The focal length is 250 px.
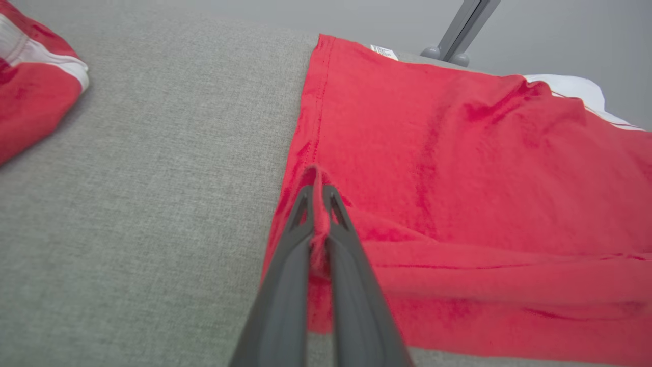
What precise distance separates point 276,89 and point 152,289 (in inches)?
5.87

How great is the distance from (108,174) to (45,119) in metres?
0.052

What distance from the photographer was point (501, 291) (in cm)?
12.2

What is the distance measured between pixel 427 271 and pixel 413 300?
1.6cm

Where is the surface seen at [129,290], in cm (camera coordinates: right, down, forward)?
(-8.8, 5.2, 10.9)

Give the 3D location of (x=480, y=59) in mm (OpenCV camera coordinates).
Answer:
(346, -259, 544)

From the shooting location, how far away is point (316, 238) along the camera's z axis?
77 millimetres

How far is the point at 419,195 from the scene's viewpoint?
158 mm

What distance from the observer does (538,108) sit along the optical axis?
215mm

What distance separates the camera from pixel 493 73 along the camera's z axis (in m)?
0.566

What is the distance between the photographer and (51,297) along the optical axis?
0.337ft

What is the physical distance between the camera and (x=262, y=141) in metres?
0.162

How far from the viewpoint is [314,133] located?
0.545 feet

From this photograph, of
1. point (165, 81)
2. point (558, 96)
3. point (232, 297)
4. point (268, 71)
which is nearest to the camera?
point (232, 297)

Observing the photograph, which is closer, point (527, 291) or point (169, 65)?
point (527, 291)

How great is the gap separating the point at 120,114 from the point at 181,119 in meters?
0.038

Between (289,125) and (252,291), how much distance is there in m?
0.107

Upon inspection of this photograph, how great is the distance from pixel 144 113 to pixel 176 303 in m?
0.122

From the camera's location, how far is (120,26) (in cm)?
21.7

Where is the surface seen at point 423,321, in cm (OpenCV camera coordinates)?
(4.8, 7.1, 11.9)

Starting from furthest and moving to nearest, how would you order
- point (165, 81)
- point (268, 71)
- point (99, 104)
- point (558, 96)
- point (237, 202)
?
point (558, 96), point (268, 71), point (165, 81), point (99, 104), point (237, 202)

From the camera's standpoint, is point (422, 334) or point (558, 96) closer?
point (422, 334)

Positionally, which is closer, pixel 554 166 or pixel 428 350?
pixel 428 350
